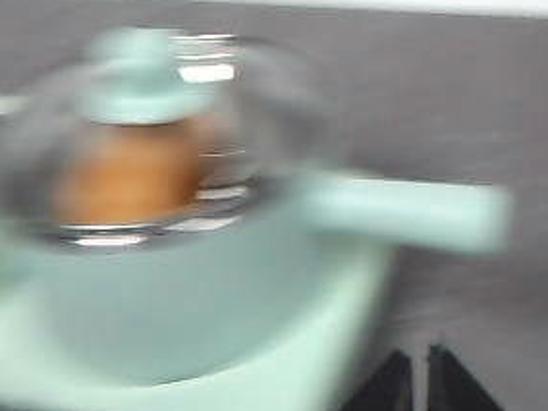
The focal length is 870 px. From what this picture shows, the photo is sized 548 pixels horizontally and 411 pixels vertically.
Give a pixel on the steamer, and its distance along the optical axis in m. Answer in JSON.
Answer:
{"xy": [166, 273], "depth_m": 0.376}

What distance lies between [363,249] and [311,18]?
15.17 inches

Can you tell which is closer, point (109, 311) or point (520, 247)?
point (109, 311)

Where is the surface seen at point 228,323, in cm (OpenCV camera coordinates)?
(-2.0, 5.3, 40.1)

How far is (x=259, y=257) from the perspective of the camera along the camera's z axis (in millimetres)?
388

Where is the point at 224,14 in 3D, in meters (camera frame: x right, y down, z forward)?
(-0.045, -0.178, 0.822)

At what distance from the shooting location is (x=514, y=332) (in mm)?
471

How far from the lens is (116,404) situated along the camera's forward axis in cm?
41.2

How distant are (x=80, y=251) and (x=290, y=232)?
0.088 m

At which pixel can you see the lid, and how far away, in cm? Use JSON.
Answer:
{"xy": [159, 128], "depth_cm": 41.2}

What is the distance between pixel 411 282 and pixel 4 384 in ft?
0.730

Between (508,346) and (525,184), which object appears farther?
(525,184)

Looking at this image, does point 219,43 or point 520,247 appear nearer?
point 219,43

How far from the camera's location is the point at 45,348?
44.6 centimetres

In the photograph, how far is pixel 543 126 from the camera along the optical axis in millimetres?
615

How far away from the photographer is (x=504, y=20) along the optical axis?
0.747 metres

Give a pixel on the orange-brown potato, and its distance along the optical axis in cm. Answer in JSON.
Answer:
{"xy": [130, 168], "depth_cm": 41.4}

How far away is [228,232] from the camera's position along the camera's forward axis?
37.3 centimetres

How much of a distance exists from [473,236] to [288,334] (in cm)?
10.4

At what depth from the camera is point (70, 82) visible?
17.65 inches
